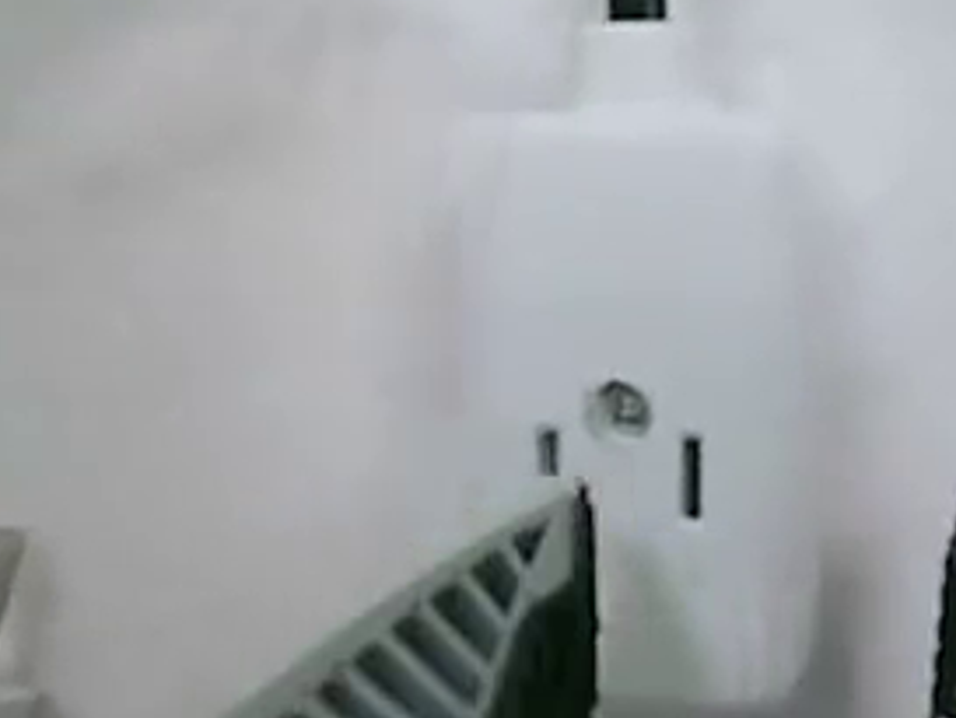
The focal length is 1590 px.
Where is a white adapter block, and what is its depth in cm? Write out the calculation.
Position in the image: (635, 359)
Edges: (630, 25), (642, 698)
Span in pixels = sqrt((642 - 630)^2 + (698 - 25)^2) = 673 px
True span ≈ 5.6 cm
Depth = focal length * true span / span in pixels = 1590 * 5.6 / 673 = 13.2 cm
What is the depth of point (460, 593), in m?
0.116
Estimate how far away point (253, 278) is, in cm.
13.6
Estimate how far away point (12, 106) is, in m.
0.136
